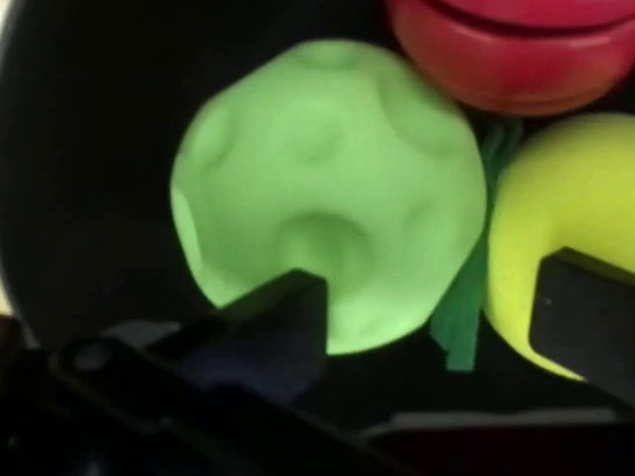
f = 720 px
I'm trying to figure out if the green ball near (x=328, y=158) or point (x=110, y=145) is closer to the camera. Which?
the green ball near (x=328, y=158)
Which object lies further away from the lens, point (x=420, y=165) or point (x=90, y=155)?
point (x=90, y=155)
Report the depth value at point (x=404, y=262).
about 5.8 inches
